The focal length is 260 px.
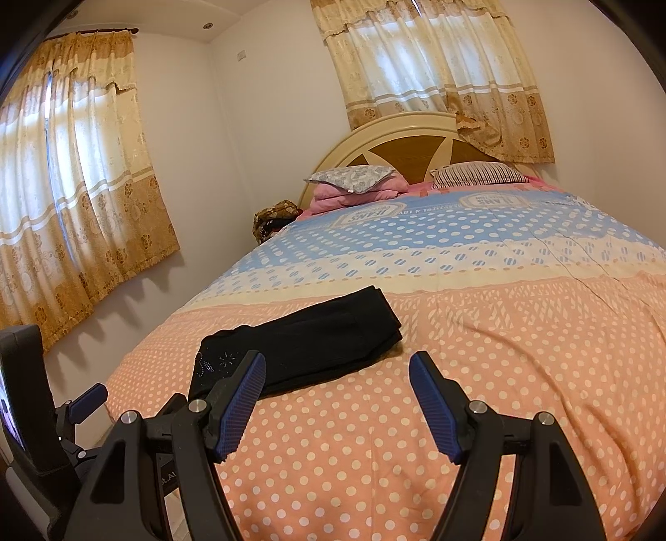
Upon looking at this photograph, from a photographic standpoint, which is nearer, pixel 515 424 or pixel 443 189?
pixel 515 424

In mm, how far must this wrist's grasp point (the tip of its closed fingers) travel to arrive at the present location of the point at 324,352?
231

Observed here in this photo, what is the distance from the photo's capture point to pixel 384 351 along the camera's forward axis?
34.5cm

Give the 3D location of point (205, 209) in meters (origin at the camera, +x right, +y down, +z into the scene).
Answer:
(-0.948, -0.567, 1.662)

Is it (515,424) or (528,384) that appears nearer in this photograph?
(515,424)

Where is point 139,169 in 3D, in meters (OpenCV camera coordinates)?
(-1.156, -0.690, 1.080)

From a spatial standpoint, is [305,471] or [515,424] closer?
[515,424]

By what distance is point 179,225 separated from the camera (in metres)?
1.452

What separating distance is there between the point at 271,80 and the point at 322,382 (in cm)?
232.3

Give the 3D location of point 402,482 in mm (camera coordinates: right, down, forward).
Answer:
(62, 178, 176)

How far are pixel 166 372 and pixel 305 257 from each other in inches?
20.88

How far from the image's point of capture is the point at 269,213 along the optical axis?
5.876 feet

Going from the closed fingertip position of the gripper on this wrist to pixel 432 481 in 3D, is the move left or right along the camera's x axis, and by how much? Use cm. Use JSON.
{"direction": "right", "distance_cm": 8.6}

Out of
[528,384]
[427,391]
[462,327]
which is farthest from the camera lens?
[462,327]

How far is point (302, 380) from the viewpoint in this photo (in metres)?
0.328

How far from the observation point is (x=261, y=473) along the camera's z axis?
21.5 cm

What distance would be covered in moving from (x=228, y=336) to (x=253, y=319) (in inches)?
4.12

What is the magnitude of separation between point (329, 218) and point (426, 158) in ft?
3.059

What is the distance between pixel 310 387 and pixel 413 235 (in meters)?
0.569

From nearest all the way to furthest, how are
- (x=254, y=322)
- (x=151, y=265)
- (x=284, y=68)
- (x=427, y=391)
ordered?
(x=427, y=391) < (x=254, y=322) < (x=151, y=265) < (x=284, y=68)

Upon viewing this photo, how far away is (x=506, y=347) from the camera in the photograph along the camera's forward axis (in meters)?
0.247

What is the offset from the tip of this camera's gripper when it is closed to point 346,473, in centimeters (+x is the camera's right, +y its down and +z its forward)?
(1.1, 14.5, 7.2)

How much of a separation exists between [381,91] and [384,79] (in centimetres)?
11.1

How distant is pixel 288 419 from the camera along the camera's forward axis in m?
0.281

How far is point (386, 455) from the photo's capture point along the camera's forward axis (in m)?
0.208

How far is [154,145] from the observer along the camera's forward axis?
47.03 inches

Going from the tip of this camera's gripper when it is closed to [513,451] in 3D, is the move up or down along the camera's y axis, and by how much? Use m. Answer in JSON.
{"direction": "down", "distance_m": 0.019}
